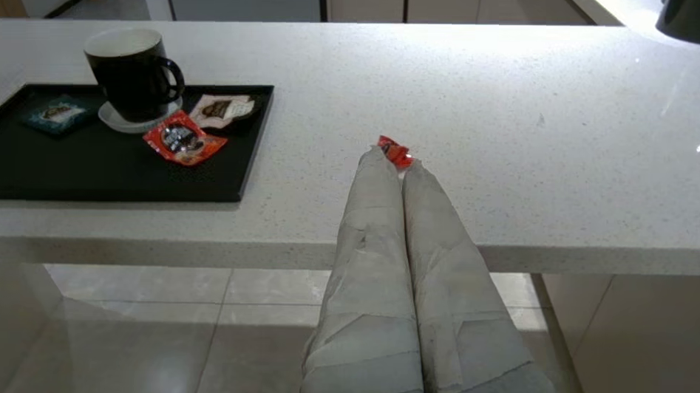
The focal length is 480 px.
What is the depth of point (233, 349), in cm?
134.3
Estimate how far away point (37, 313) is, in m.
1.358
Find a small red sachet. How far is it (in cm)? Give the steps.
Location: (177, 138)
Opposite edges: (159, 125), (208, 157)
Span in the image = sqrt((208 - 159)^2 + (157 - 125)^2) = 59 px
Real span: about 7.2 cm
Depth = focal length * real span / span in the image = 480 * 7.2 / 59 = 58.6 cm
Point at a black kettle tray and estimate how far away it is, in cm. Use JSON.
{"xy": [95, 164], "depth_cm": 54.6}
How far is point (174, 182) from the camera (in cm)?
52.1
